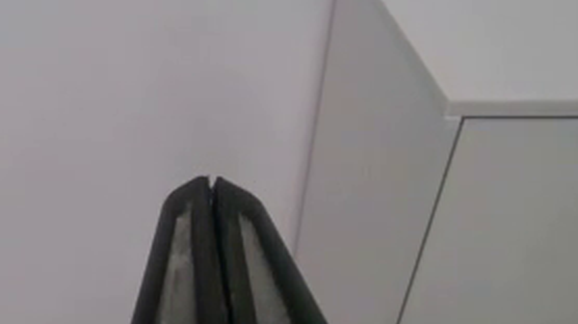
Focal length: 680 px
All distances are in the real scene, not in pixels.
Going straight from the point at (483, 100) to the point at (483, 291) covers 0.124m.
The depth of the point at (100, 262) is 0.653m.
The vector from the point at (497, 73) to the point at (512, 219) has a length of 0.075m.
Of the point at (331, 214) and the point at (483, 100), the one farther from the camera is the point at (331, 214).
